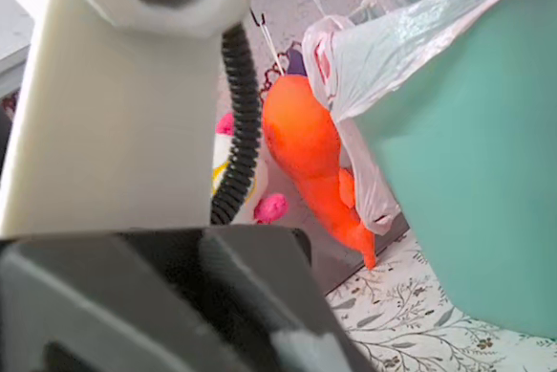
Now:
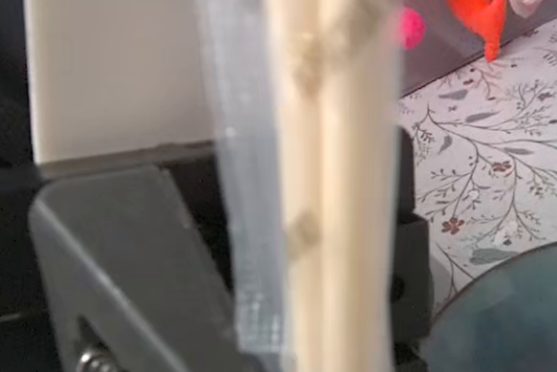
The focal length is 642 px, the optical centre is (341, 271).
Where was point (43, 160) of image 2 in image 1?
moved
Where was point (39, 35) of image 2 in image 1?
moved
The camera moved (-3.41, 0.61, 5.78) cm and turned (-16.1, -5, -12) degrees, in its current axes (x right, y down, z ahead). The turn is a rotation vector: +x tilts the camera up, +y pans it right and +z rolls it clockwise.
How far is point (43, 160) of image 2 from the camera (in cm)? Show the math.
In image 1: it moved, so can't triangulate
Estimated depth ≈ 12.1 cm
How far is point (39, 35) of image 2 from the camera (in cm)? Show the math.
In image 1: it moved, so can't triangulate
Estimated depth ≈ 11.0 cm
